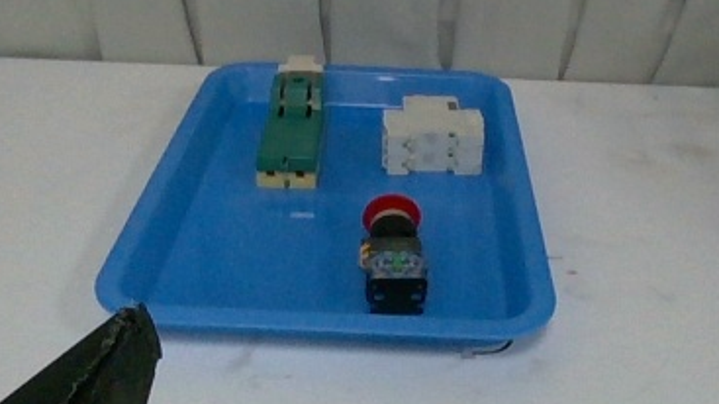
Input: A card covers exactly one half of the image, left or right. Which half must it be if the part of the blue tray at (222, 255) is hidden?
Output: left
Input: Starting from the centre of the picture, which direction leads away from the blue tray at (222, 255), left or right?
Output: right
